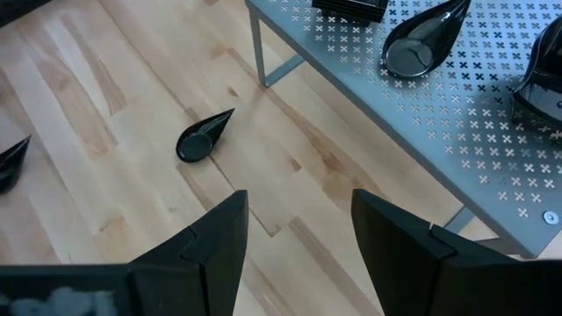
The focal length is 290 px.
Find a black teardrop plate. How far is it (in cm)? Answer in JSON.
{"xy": [199, 137], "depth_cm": 38.5}
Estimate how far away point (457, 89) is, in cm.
23.6
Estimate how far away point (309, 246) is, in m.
0.345
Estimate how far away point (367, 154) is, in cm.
38.1
